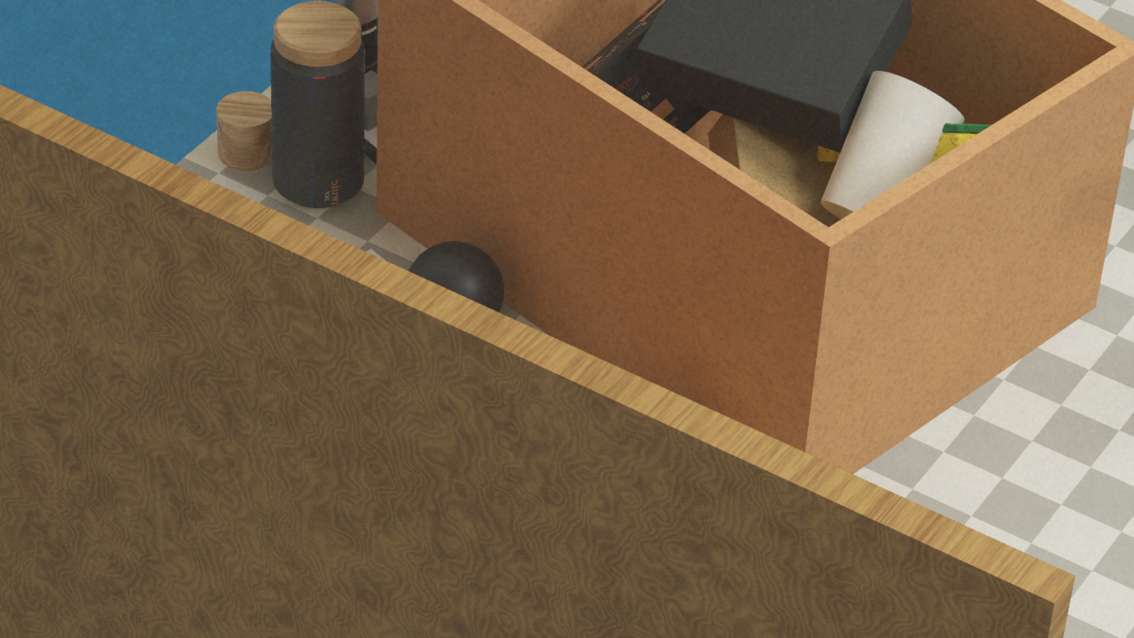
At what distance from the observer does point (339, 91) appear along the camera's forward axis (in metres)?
2.337

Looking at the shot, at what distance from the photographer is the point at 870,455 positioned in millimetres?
2230

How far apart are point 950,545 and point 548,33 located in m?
0.994

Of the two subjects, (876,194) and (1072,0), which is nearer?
(876,194)

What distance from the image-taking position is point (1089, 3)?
2.629 metres

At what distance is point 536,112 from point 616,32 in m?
0.286

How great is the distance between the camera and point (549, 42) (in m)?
2.428

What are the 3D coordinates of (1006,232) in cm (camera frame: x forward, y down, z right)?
(220.9, -5.5, 28.1)

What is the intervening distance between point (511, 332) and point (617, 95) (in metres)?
0.594

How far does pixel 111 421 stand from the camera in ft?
5.824

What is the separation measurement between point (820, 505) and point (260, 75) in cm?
241.0

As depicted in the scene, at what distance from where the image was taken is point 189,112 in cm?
379.9

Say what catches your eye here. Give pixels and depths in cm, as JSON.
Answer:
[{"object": "cup", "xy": [887, 141], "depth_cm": 222.0}, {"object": "cylinder", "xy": [244, 130], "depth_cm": 241.0}]

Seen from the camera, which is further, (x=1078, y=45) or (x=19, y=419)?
(x=1078, y=45)

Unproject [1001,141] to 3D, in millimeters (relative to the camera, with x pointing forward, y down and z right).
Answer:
(2141, -110, 269)

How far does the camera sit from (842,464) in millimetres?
2208

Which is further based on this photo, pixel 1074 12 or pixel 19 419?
pixel 1074 12

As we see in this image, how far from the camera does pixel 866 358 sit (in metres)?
2.157
